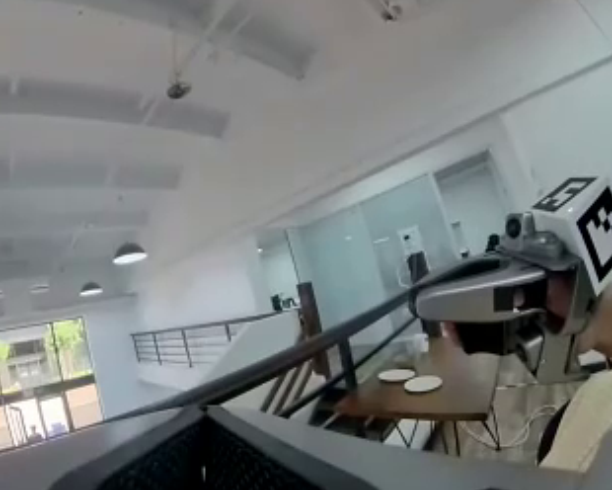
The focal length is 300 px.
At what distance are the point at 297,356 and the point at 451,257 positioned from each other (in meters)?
4.018

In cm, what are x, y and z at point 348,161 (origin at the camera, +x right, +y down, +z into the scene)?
(48.4, -91.0, 335.0)

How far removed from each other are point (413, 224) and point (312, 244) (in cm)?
188.9

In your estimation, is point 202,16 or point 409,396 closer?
point 409,396

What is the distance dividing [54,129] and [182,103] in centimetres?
168.1

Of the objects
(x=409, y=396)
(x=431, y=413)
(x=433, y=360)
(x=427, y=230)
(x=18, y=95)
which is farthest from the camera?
(x=427, y=230)

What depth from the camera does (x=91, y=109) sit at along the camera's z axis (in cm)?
265.2

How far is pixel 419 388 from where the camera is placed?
1191 millimetres

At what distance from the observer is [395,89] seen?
2959 millimetres

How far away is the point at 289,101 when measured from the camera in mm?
3664

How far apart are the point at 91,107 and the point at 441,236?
5054mm

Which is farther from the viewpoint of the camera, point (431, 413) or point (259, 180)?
point (259, 180)

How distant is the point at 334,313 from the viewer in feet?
18.558

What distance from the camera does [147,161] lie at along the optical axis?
420.2 cm

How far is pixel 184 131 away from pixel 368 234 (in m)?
3.385

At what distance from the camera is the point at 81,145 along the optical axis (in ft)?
10.265

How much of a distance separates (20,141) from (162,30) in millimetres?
2324

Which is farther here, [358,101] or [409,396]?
[358,101]

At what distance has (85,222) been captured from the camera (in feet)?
14.096

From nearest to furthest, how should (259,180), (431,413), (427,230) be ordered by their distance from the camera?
(431,413), (259,180), (427,230)

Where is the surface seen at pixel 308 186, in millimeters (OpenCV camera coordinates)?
(49, -697, 3656)

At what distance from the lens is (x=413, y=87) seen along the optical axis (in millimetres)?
2864

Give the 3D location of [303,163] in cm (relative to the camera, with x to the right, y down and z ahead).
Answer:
(-1.0, -100.2, 369.4)
